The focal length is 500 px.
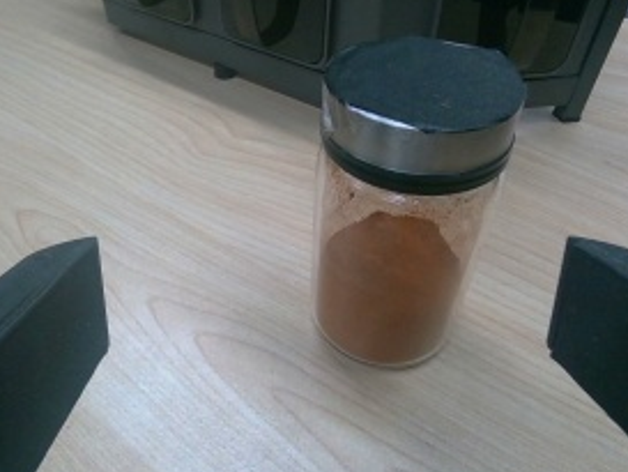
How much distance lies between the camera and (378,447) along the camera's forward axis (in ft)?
0.566

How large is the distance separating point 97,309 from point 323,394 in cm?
11.5

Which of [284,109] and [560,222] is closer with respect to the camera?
[560,222]

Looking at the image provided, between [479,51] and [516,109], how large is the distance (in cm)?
3.0

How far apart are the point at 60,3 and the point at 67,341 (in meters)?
0.526

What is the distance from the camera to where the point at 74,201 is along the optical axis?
26.5cm

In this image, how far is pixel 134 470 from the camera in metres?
0.164

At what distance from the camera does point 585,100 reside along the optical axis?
0.309 metres

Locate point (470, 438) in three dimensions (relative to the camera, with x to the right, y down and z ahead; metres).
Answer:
(0.053, 0.069, 0.176)

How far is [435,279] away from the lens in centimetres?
16.0

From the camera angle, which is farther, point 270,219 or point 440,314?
point 270,219

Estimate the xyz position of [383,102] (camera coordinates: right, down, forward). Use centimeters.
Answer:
(1.7, -3.4, 12.8)

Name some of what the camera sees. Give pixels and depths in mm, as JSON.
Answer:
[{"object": "dark grey rack", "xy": [350, 5], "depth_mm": 262}]

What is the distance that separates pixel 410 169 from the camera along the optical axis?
0.129 metres

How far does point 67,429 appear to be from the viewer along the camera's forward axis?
0.571 feet

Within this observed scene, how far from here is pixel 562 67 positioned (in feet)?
0.949

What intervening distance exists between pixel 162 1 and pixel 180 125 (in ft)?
0.356

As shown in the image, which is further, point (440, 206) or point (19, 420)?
point (440, 206)
